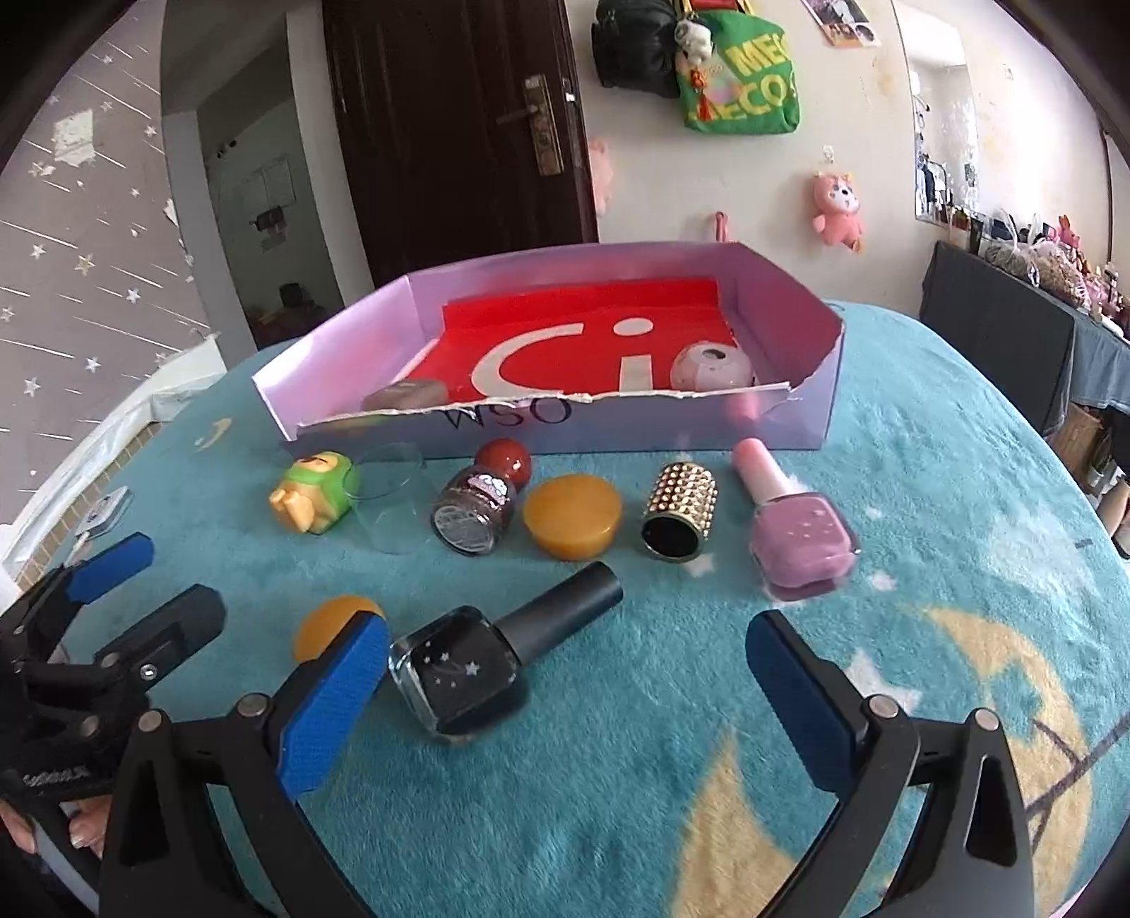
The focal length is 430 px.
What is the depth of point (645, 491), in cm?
18.4
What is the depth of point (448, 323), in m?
0.377
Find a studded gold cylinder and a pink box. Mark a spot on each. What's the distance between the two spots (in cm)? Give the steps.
Studded gold cylinder: at (684, 495), depth ≈ 14.6 cm
Pink box: at (316, 383), depth ≈ 25.4 cm
Offset across the image ≈ 22.4 cm
Depth offset = 25.4 - 14.6 = 10.8 cm
Total distance = √(offset across the image² + depth offset²) = √(22.4² + 10.8²) = 24.9 cm
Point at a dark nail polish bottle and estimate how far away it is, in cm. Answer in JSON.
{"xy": [457, 671], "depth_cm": 11.0}
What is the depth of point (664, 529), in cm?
14.7
